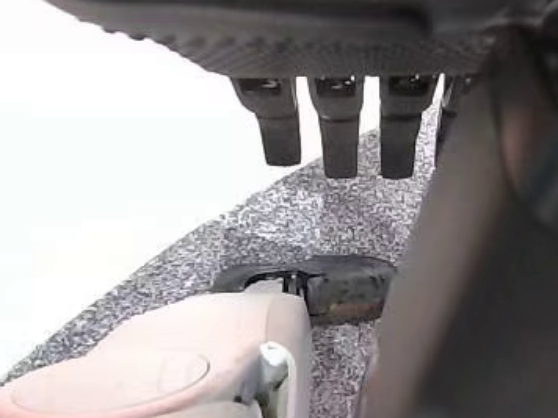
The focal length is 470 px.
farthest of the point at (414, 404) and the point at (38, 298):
the point at (38, 298)
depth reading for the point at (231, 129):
0.48m
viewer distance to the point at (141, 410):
0.17m
